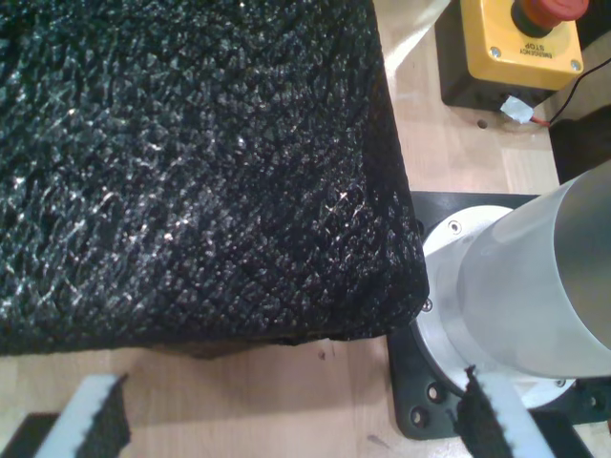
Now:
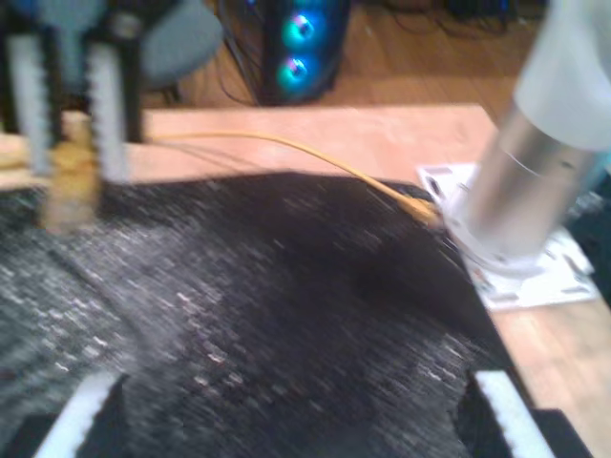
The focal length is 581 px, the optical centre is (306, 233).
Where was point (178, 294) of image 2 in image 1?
out of view
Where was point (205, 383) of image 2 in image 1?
out of view
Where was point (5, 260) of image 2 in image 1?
out of view
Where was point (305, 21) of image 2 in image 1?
out of view
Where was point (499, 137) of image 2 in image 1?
out of view
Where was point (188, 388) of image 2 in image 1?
out of view
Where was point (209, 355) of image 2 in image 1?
out of view
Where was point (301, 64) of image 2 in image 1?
out of view
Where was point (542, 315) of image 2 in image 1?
out of view
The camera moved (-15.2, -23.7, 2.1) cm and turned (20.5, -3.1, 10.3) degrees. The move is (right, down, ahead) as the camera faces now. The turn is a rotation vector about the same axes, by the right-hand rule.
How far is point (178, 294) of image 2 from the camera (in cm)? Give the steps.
Same point in image 1: out of view, so can't triangulate
Depth ≈ 40.7 cm
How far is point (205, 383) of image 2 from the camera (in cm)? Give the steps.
Same point in image 1: out of view, so can't triangulate
Depth ≈ 37.1 cm
